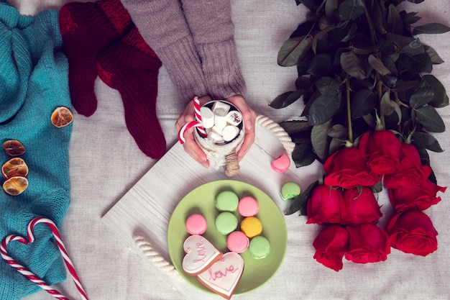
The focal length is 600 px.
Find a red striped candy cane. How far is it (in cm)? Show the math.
Position in the image: (199, 116)
Edges: (195, 96), (203, 137)
Span in the image = √((203 - 195)² + (137 - 96)²) = 42 px
True span ≈ 7.6 cm
Distance from the camera = focal length · true span / span in the image = 600 · 7.6 / 42 = 108.6 cm
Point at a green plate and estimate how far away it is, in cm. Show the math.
Position in the image: (219, 240)
Edges: (173, 211), (284, 252)
Span in the image = √((284 - 173)² + (252 - 211)²) = 118 px
True span ≈ 23.5 cm
Distance from the camera = focal length · true span / span in the image = 600 · 23.5 / 118 = 119.5 cm
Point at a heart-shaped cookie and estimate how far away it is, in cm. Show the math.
Position in the image: (198, 255)
Edges: (188, 273), (207, 239)
Span in the image = √((207 - 188)² + (273 - 239)²) = 39 px
True span ≈ 7.5 cm
Distance from the camera = focal length · true span / span in the image = 600 · 7.5 / 39 = 115.4 cm
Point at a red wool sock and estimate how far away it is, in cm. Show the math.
Position in the image: (136, 89)
Edges: (121, 39), (156, 158)
Span in the image = √((156 - 121)² + (158 - 39)²) = 124 px
True span ≈ 27.5 cm
Distance from the camera = focal length · true span / span in the image = 600 · 27.5 / 124 = 133.1 cm
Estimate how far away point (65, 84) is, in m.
1.31
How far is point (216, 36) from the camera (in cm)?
123.1
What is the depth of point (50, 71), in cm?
128.7
